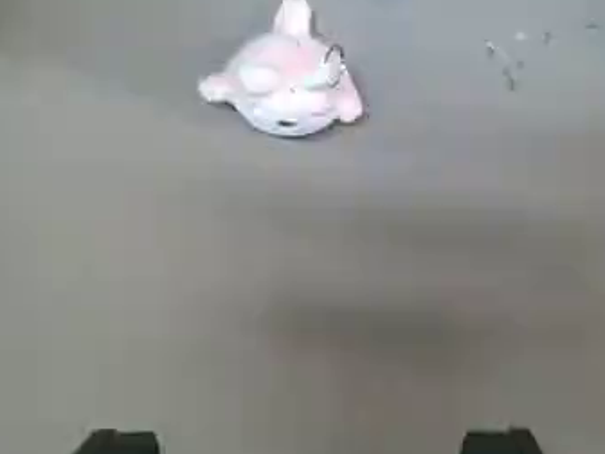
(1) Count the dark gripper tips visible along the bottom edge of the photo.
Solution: Two.
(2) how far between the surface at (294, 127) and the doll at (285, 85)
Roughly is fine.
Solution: I get 42 mm.
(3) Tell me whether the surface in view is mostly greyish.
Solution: Yes, the surface is mostly greyish.
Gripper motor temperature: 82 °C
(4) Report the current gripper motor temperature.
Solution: The gripper motor temperature is 82 °C.
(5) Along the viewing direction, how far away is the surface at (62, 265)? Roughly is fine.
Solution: It's about 563 mm away.
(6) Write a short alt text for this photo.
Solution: Pink and white toy-like object on a grey surface
